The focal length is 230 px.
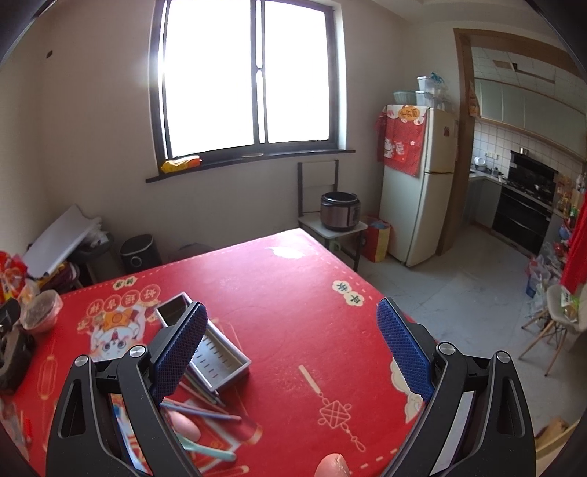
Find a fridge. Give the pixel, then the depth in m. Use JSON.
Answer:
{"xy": [422, 184], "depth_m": 1.467}

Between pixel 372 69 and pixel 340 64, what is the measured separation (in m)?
0.316

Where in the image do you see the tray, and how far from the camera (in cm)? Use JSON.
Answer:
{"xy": [220, 354], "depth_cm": 42.4}

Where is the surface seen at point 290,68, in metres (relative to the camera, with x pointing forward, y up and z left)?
(1.321, 1.312, -0.005)

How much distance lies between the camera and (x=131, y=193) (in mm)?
1118

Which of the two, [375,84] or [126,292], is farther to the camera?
[375,84]

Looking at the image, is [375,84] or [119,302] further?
[375,84]

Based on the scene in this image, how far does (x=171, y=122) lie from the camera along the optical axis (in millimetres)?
1155

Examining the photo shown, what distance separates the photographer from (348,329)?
47.6cm

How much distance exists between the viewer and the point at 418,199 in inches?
60.38

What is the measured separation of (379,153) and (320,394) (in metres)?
1.931

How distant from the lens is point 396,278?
1.732 m

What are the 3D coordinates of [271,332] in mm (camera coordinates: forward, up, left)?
(479, -198, 39)

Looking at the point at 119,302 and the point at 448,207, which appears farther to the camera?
the point at 448,207

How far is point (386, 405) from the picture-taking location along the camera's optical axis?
0.304m

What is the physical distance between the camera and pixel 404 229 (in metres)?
1.759

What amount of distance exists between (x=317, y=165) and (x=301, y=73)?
765mm

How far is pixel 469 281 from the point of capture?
1592 millimetres

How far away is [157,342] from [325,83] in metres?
1.994
